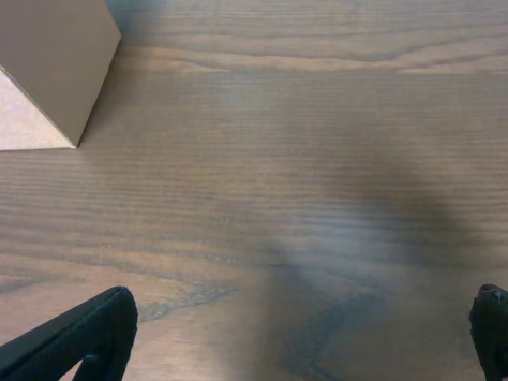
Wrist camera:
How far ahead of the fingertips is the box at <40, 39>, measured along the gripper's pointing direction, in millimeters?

approximately 160 mm

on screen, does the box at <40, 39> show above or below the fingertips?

above

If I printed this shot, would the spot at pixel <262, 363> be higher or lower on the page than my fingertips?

lower

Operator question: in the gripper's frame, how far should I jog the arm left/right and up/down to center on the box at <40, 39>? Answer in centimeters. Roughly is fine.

left: 16 cm, up: 7 cm

